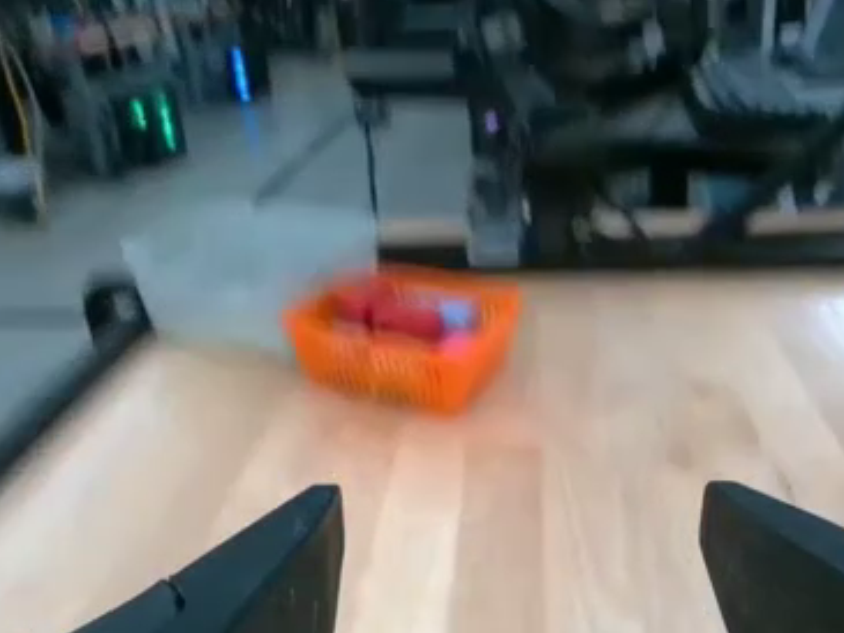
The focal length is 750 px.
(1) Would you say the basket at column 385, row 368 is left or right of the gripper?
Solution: The basket at column 385, row 368? left.
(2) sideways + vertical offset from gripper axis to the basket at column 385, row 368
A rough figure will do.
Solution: Move the gripper 6 centimeters to the left and 12 centimeters down.
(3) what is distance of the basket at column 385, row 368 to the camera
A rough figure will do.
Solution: Around 52 centimeters.
